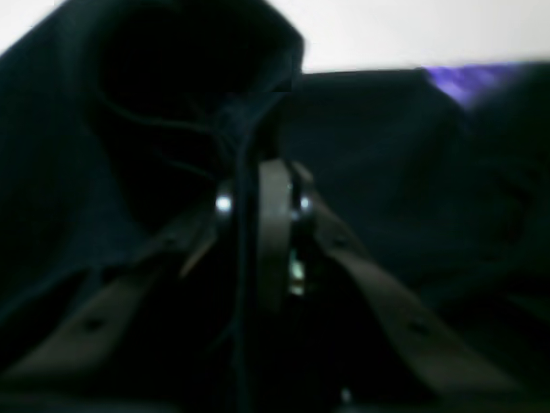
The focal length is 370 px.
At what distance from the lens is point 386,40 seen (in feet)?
0.789

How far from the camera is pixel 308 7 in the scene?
231 mm

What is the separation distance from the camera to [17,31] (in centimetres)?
17.4

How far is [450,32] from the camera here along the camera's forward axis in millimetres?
261

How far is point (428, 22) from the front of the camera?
0.842 ft

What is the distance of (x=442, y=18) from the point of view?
262mm

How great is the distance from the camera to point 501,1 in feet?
0.945

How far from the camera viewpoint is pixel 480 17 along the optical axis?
275mm
